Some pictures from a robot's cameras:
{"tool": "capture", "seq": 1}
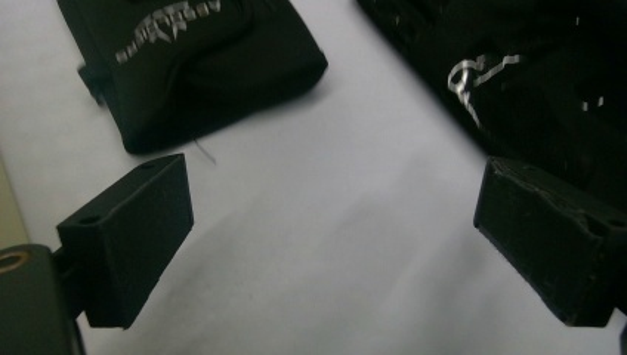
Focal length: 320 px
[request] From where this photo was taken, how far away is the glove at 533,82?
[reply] 0.142 m
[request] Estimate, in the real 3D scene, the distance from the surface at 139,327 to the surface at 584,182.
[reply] 0.169 m
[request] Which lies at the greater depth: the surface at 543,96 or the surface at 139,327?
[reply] The surface at 543,96
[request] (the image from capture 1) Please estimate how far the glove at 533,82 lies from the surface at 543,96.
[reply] 0.008 m
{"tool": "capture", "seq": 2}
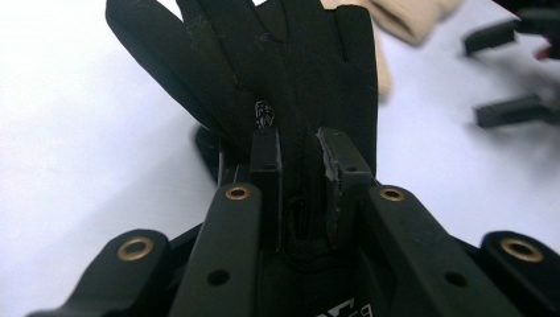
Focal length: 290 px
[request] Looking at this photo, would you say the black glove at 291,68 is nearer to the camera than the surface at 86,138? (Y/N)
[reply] Y
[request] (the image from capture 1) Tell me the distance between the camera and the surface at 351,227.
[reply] 0.119 m
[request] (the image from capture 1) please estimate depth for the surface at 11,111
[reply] 0.137 m
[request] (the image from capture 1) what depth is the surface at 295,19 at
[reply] 0.143 m
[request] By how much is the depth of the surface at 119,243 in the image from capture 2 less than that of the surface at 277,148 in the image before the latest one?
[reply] 0.070 m
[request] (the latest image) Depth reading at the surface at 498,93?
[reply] 0.264 m
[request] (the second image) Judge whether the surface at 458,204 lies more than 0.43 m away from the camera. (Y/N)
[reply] N
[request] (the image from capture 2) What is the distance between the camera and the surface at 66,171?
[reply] 0.176 m
